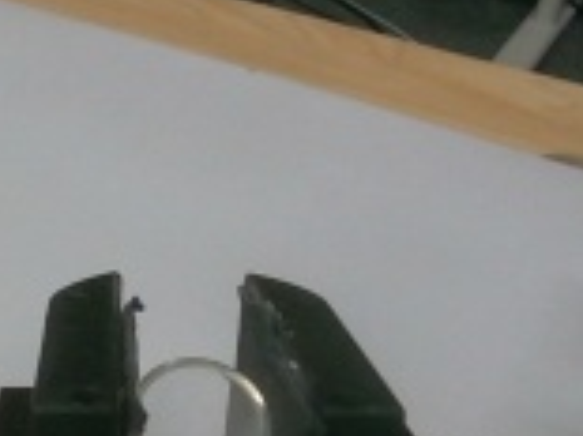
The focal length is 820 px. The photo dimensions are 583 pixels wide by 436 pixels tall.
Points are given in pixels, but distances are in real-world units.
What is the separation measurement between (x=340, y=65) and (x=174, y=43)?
9.1 cm

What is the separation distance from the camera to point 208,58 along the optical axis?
1.382ft

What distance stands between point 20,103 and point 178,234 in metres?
0.121

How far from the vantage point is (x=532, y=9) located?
1800 mm

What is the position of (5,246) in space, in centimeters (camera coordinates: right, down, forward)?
(-11.1, 1.0, 30.8)

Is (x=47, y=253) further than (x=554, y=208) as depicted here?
No

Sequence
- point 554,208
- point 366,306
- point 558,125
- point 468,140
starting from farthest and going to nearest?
point 558,125 > point 468,140 > point 554,208 > point 366,306

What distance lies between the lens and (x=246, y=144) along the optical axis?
1.215 ft

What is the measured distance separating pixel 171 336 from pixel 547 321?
0.130 m

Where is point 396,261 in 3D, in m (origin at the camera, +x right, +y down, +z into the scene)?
(0.038, 0.017, 0.323)

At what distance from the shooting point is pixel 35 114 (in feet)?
1.232

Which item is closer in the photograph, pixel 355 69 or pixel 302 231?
pixel 302 231

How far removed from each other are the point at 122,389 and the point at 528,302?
0.834ft

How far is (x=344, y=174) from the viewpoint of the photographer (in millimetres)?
359

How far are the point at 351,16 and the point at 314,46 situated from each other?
1.310 m

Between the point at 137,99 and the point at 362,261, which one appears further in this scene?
the point at 137,99

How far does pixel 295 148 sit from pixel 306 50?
12.0 centimetres

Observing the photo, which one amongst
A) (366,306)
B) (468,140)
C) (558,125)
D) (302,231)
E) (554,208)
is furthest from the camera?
(558,125)

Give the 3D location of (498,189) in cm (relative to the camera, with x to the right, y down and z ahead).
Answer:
(8.0, -1.0, 36.0)

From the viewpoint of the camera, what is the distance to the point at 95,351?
8.3 cm

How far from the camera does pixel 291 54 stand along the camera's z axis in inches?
18.40

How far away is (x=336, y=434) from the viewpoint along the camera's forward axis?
7.5cm

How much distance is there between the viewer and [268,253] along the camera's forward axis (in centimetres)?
32.0
